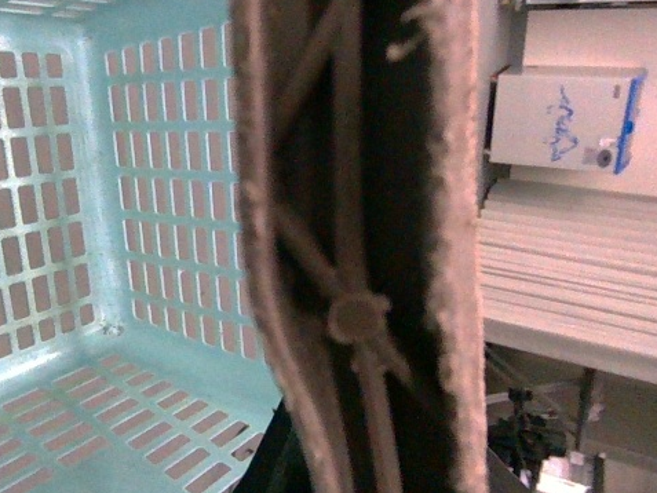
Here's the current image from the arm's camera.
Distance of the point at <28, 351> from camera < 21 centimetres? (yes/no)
no

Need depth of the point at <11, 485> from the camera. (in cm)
24.5 centimetres

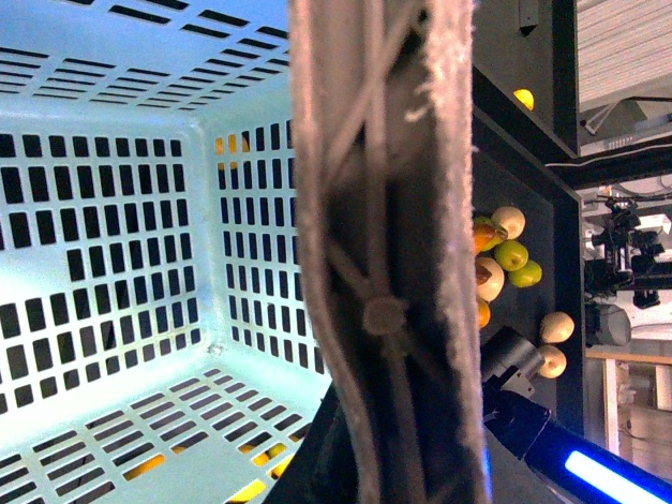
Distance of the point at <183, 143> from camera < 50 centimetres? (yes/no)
yes

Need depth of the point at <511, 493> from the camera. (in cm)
5.5 centimetres

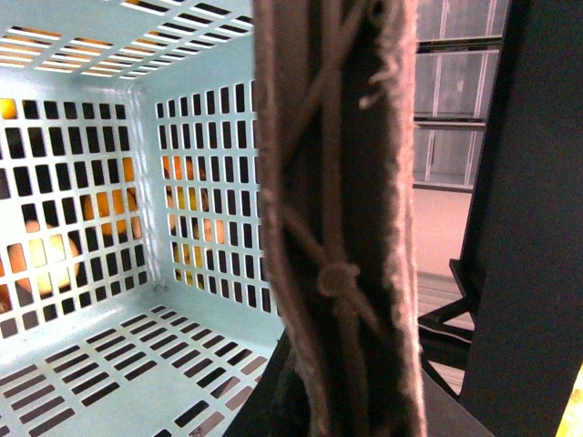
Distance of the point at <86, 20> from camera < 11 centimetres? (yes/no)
no

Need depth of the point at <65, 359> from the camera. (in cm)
28.3 centimetres

